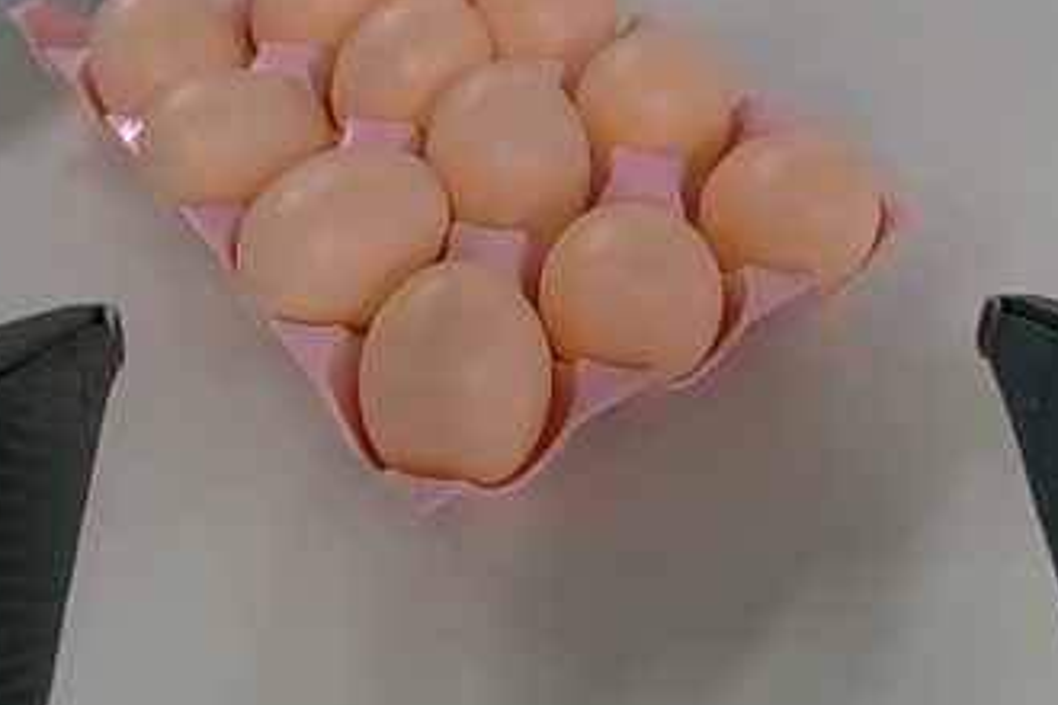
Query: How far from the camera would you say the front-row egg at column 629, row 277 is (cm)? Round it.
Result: Approx. 27 cm
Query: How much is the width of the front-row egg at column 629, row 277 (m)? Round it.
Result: Approx. 0.04 m
